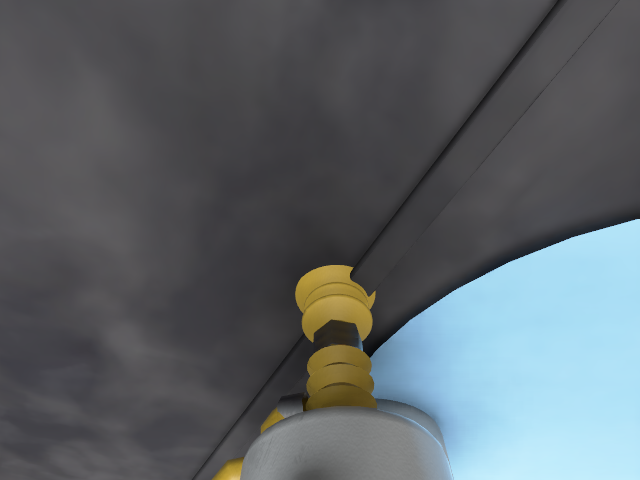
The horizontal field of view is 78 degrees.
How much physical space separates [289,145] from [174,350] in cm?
8.8

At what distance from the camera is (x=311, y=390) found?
0.303ft

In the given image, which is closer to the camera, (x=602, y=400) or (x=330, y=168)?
(x=330, y=168)

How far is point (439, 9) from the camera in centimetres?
7.7

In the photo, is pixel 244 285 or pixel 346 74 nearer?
pixel 346 74

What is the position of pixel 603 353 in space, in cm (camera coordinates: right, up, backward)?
(9.8, -3.9, -13.6)

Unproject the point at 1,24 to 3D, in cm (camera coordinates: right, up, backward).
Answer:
(-6.4, 4.3, -7.9)

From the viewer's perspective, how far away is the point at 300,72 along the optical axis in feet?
0.276

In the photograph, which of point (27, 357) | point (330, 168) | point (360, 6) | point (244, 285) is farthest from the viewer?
point (27, 357)

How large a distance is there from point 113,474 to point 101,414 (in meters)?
0.056

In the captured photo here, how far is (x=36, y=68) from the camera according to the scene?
0.083 m

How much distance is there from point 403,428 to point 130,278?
0.091 metres

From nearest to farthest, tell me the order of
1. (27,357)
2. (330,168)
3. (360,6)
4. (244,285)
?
1. (360,6)
2. (330,168)
3. (244,285)
4. (27,357)

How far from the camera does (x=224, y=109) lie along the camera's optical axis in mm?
89

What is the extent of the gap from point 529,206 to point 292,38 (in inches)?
2.88

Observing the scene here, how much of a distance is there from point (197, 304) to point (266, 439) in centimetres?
6.6

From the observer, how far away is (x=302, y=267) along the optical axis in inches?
4.59

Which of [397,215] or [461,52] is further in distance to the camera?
[397,215]

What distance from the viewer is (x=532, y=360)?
139 mm

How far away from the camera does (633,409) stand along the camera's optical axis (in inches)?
6.21

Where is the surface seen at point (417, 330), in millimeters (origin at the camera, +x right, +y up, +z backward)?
(32, -30, -129)

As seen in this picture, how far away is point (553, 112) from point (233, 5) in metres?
0.073

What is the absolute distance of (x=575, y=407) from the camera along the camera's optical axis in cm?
15.7
